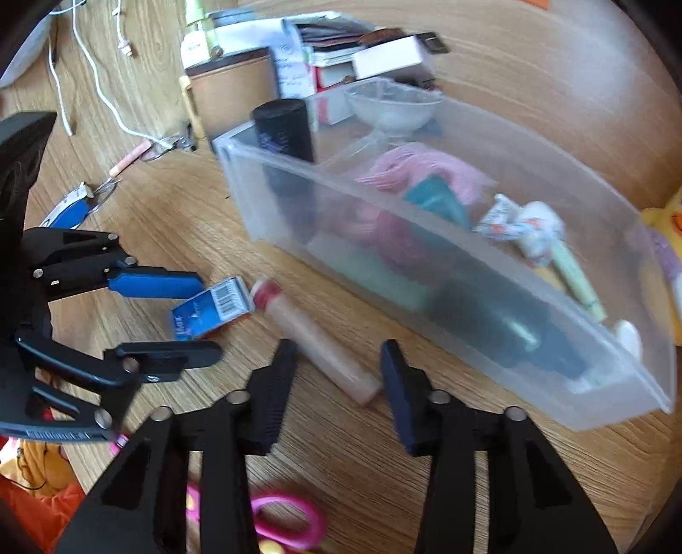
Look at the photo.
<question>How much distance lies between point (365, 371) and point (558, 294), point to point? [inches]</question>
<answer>About 3.6 in</answer>
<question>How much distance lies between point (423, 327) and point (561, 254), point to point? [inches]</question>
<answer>About 5.1 in</answer>
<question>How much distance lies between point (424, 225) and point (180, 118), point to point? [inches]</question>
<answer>About 18.1 in</answer>
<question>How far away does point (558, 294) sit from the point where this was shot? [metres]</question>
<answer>About 0.058 m</answer>
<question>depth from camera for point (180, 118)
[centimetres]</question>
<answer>About 32.2 cm</answer>
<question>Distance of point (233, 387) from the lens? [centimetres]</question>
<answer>About 12.0 cm</answer>
